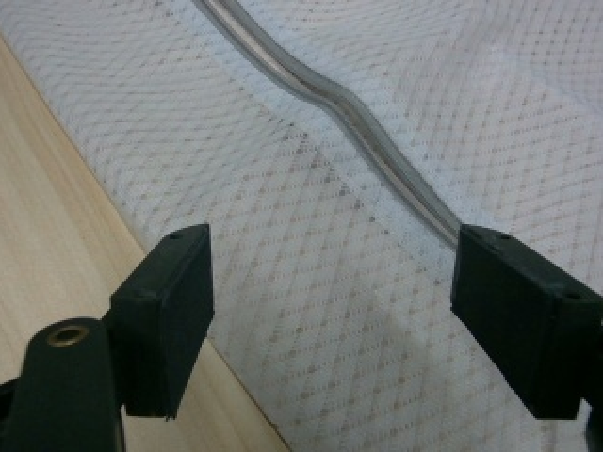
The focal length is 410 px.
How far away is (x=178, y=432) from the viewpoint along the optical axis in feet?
0.362

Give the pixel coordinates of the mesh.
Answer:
[342,311]

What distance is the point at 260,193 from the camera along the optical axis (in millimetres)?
143

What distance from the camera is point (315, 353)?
0.398ft

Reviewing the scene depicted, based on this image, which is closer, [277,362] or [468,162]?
[277,362]

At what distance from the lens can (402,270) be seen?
13.4 centimetres

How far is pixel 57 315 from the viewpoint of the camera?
0.123m

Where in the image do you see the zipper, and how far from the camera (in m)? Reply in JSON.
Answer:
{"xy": [351, 113], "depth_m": 0.155}

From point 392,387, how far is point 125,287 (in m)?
0.082

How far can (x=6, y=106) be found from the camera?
0.157 m

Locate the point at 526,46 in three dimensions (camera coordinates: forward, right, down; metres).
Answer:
(0.181, 0.100, -0.080)

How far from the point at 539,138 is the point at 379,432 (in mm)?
124

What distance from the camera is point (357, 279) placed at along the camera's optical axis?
0.132 metres

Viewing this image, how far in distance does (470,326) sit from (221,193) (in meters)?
0.090

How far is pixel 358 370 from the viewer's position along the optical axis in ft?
0.392

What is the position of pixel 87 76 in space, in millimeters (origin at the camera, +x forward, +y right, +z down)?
(165, -87, -61)

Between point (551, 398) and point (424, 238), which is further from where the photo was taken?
point (424, 238)

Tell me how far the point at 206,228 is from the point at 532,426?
0.345 feet

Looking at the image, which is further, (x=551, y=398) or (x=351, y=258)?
(x=351, y=258)
